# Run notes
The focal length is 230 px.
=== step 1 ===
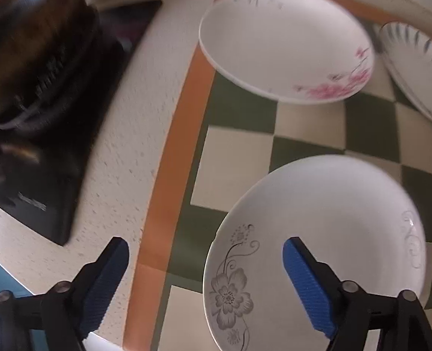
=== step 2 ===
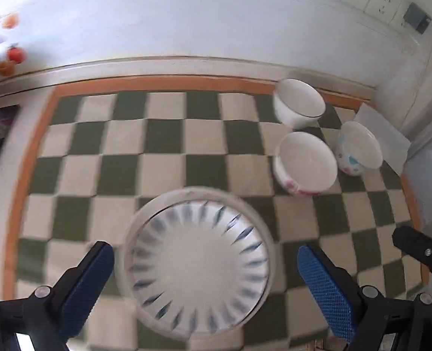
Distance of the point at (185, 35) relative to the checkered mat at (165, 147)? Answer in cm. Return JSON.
{"answer_cm": 24.1}
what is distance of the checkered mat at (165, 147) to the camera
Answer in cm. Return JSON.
{"answer_cm": 39.7}
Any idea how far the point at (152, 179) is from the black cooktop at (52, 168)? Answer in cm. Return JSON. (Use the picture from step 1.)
{"answer_cm": 17.2}
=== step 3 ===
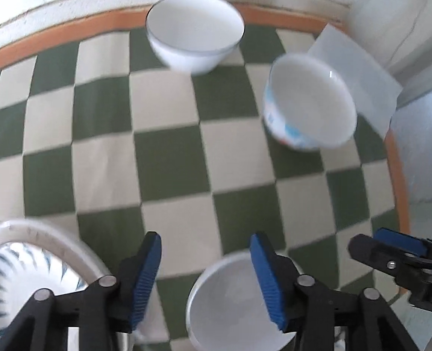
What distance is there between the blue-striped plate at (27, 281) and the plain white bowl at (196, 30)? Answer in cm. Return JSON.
{"answer_cm": 36.2}
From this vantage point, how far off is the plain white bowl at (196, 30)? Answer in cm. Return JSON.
{"answer_cm": 25.3}
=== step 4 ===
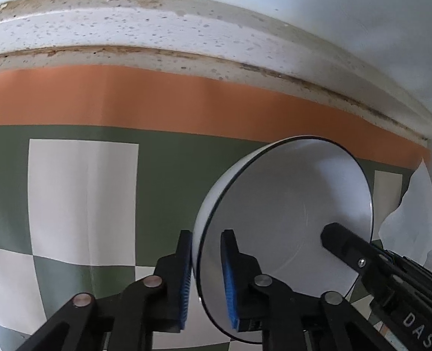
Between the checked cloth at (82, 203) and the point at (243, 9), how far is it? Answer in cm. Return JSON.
{"answer_cm": 14.6}
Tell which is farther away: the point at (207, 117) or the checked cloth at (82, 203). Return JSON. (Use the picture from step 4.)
{"answer": "point at (207, 117)"}
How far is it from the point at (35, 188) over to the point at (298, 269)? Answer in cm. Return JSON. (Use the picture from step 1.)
{"answer_cm": 36.9}
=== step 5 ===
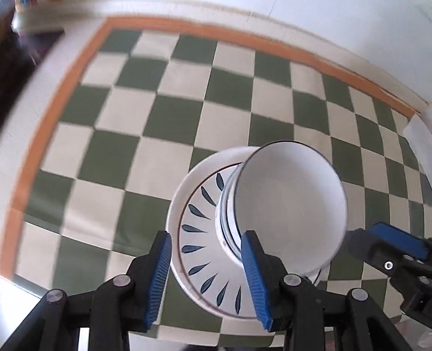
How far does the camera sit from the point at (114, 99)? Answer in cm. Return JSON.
{"answer_cm": 31.9}
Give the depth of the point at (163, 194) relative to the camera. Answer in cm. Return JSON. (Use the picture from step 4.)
{"answer_cm": 13.8}
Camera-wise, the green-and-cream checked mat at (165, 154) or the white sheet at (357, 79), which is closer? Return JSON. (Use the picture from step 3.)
{"answer": "green-and-cream checked mat"}
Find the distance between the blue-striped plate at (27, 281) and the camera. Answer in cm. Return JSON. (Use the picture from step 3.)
{"answer_cm": 16.5}
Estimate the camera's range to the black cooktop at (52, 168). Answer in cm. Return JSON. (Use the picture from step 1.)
{"answer_cm": 28.1}
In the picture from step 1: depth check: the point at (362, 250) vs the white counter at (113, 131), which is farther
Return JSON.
{"answer": "white counter at (113, 131)"}
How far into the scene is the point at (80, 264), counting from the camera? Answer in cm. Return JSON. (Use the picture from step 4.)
{"answer_cm": 12.3}
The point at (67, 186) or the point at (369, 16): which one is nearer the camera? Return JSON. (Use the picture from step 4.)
{"answer": "point at (369, 16)"}
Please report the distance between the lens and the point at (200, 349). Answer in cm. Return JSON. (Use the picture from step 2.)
{"answer_cm": 25.5}
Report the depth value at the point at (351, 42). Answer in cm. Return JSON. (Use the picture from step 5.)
{"answer_cm": 38.8}
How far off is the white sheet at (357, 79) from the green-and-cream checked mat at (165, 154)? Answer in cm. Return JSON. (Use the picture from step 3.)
{"answer_cm": 33.5}
